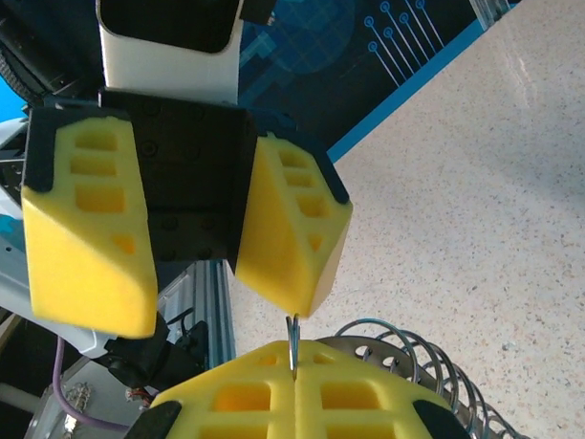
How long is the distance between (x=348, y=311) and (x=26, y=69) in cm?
37.1

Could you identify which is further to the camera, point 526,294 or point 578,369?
point 526,294

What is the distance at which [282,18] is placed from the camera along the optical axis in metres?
0.65

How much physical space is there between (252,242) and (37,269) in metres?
0.07

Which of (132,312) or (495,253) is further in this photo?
(495,253)

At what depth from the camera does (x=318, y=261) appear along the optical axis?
9.7cm

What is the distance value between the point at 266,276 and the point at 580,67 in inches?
20.39

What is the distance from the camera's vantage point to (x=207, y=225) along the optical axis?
6.20 inches

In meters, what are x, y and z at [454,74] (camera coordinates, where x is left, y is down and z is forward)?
(-0.269, -0.242, 0.620)

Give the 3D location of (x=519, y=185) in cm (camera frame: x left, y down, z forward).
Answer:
(-24.0, -3.6, 39.5)

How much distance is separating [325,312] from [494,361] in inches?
8.01

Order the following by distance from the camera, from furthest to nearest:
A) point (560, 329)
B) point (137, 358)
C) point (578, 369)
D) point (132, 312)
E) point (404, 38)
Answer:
point (404, 38) > point (137, 358) > point (560, 329) > point (578, 369) > point (132, 312)

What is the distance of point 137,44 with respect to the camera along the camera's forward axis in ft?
0.40

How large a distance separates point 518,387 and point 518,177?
224 mm

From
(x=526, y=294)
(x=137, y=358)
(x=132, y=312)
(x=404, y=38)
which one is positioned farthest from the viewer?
(x=404, y=38)

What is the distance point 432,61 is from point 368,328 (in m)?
0.56

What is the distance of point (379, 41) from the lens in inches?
27.35

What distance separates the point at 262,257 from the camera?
0.408 ft

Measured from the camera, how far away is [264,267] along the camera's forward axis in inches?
4.86

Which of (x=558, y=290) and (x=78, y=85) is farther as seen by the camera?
(x=558, y=290)

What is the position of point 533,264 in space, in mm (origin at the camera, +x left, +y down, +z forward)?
(-214, 40, 330)

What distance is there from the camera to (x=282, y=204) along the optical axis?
0.11 meters

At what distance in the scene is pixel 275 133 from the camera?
0.14m
